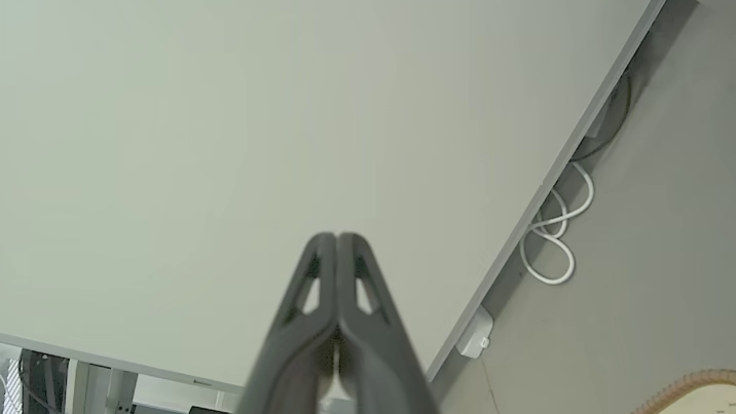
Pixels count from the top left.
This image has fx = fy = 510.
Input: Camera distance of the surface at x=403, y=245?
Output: approximately 85.0 cm
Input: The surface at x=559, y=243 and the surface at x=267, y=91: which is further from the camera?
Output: the surface at x=559, y=243
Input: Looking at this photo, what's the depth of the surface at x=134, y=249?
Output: approximately 80.2 cm
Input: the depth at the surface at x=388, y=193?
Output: approximately 79.8 cm
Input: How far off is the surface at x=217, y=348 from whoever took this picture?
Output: approximately 92.6 cm
